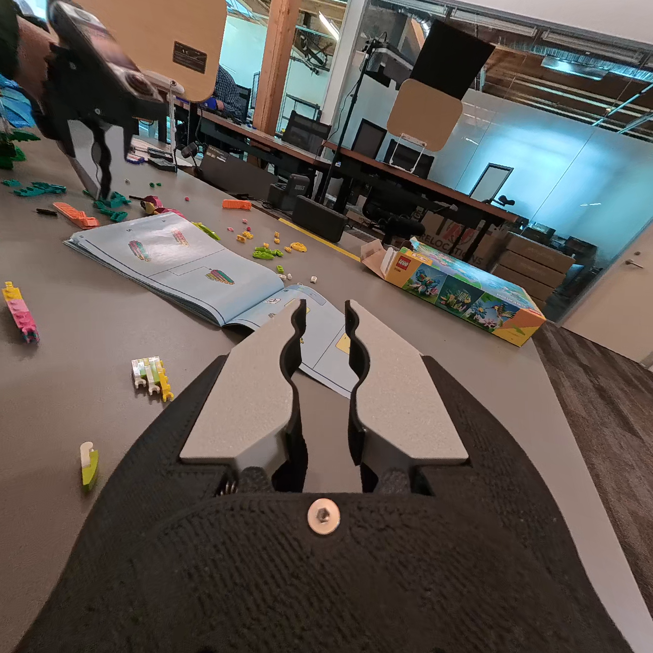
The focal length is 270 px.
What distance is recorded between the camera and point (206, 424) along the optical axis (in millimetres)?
72

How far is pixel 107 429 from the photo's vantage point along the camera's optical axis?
15.5 cm

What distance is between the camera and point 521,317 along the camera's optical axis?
1.479 ft

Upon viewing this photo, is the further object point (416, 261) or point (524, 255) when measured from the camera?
point (524, 255)

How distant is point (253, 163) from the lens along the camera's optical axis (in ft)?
9.039

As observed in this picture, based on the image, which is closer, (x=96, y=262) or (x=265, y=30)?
(x=96, y=262)

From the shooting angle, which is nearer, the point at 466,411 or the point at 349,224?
the point at 466,411

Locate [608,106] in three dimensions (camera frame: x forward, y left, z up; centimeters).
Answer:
(269.3, -277.0, 216.1)

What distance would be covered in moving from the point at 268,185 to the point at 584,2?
3868 mm

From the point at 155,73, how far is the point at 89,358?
2.526 ft

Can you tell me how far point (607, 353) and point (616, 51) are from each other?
293.4cm

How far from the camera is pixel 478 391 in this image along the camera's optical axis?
31.5 cm

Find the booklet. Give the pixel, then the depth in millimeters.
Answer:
(169,261), 309 millimeters

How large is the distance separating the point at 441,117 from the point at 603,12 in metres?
2.645

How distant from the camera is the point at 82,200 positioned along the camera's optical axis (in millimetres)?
375

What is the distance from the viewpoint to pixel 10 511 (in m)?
0.117

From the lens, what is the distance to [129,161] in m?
0.598

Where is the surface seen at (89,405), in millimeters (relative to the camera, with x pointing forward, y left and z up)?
(163, 141, -47)
